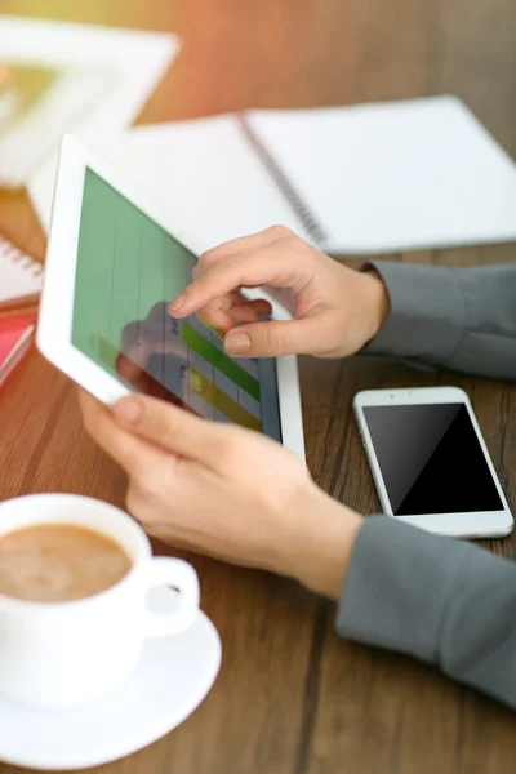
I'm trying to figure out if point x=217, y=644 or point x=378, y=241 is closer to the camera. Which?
point x=217, y=644

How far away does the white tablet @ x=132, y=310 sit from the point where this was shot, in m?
0.767

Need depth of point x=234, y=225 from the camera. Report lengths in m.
1.017

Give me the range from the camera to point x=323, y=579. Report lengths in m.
0.693

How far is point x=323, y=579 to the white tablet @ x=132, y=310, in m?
0.186

